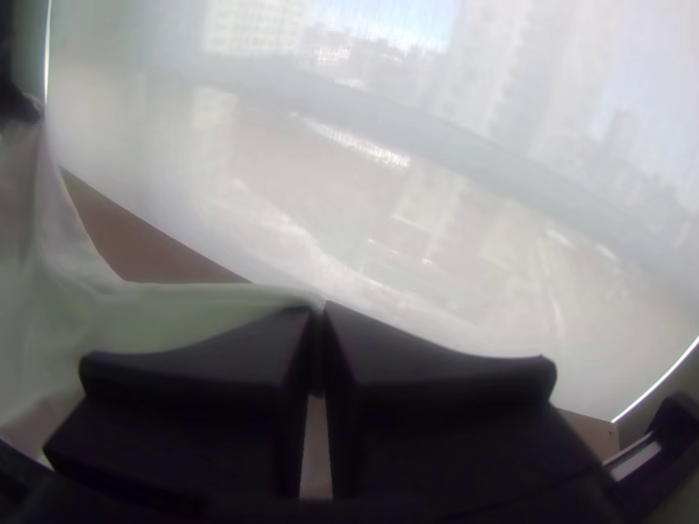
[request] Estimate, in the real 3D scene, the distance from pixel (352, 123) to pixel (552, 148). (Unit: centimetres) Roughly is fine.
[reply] 30 cm
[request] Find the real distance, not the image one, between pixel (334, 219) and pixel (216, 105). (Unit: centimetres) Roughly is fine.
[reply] 30 cm
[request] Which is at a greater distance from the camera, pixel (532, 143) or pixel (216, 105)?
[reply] pixel (216, 105)
